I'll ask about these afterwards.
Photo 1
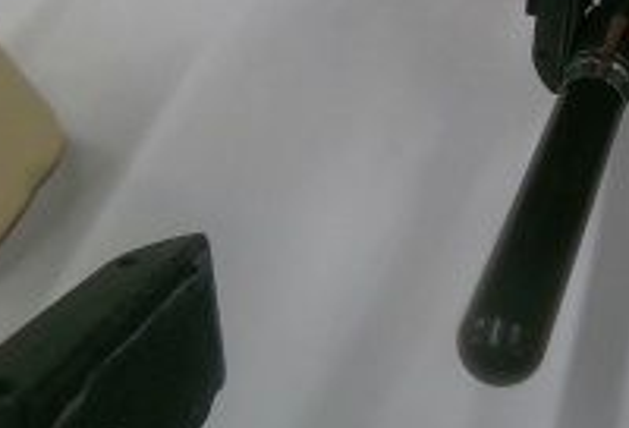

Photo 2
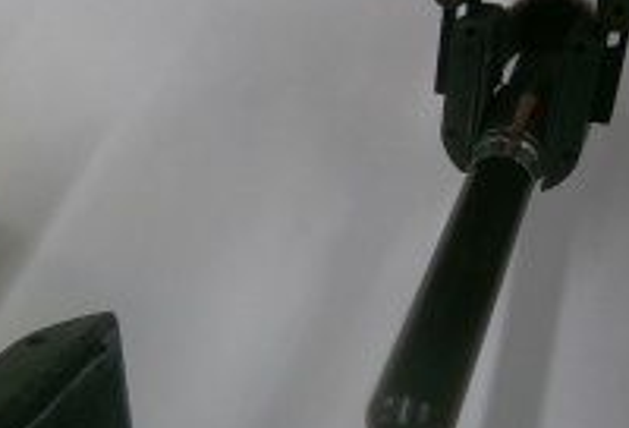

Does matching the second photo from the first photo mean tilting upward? Yes
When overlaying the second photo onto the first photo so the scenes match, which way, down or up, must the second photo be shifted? Up
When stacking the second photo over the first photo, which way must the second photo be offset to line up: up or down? Up
